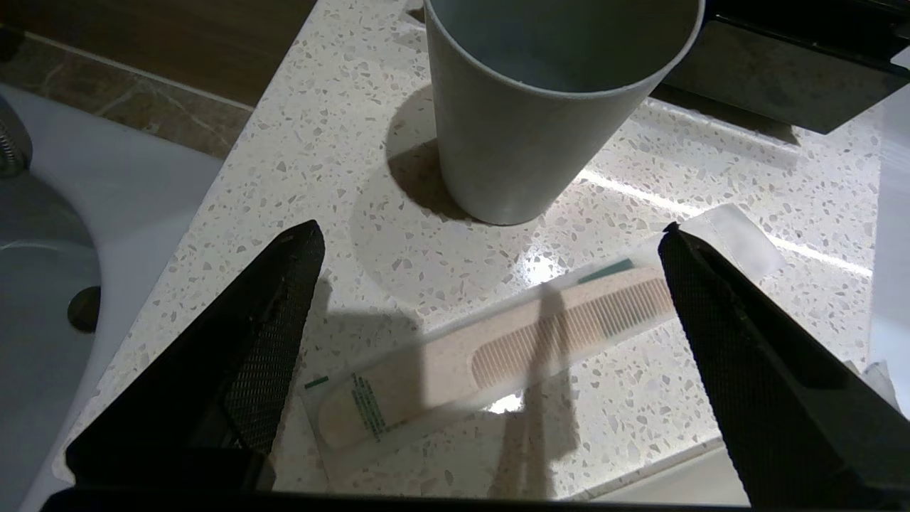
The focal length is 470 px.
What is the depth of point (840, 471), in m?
0.065
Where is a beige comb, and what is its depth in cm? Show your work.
Location: (513, 349)
Edge pixels: (479, 321), (506, 394)
Span in pixels = sqrt((506 - 479)**2 + (394 - 321)**2) = 78 px
Physical span ~ 3.3 cm
Depth = focal length * physical span / span in pixels = 470 * 3.3 / 78 = 19.9 cm
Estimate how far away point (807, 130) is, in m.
0.247
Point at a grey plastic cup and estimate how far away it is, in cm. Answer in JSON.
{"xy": [548, 66], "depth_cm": 19.6}
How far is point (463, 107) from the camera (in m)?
0.134
